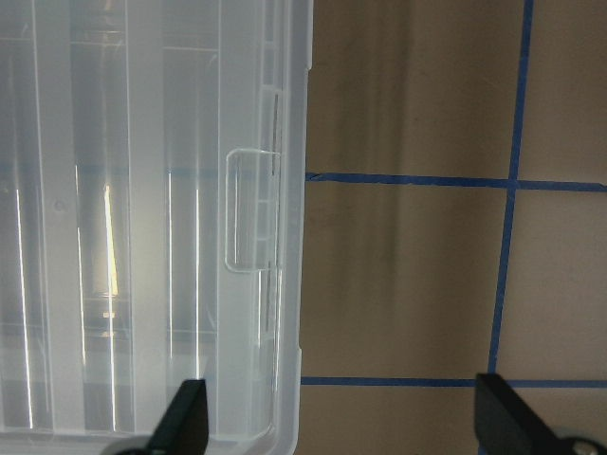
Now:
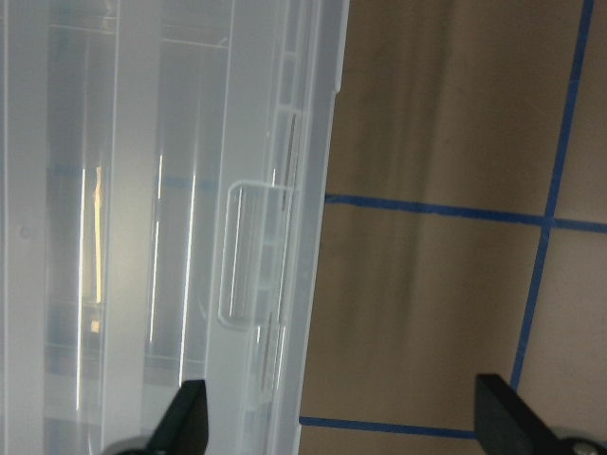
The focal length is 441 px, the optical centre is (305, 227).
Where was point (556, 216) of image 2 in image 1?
[519, 178]
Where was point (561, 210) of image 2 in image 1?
[523, 173]
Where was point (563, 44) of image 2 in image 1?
[511, 26]
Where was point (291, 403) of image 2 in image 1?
[291, 338]
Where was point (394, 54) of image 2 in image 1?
[363, 47]
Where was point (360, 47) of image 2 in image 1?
[334, 43]
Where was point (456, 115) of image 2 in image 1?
[422, 95]
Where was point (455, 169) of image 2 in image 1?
[425, 143]
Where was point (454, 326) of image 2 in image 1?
[437, 284]
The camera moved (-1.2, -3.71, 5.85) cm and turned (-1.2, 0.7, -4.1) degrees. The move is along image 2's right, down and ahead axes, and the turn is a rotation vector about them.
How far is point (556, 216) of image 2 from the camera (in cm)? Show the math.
Match in image 1: (519, 178)
Lens distortion: small
Without the rotation = (519, 178) rotated by (1.2, -0.7, 4.1) degrees = (516, 184)
Parallax in x = 516 − 556 = -40 px
Pixels from centre = 516 − 305 = 211 px
Depth = (focal length × move right − pixels from centre × move ahead) / parallax = (441 × (-1.2) − 211 × 5.85) / (-40) = (-529.2 − 1234.35) / (-40) = -1763.55 / (-40) = 44.1 cm
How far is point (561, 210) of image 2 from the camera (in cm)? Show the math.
Match in image 1: (523, 173)
Lens distortion: small
Without the rotation = (523, 173) rotated by (1.2, -0.7, 4.1) degrees = (520, 179)
Parallax in x = 520 − 561 = -41 px
Pixels from centre = 520 − 305 = 215 px
Depth = (focal length × move right − pixels from centre × move ahead) / parallax = (441 × (-1.2) − 215 × 5.85) / (-41) = (-529.2 − 1257.75) / (-41) = -1786.95 / (-41) = 43.6 cm
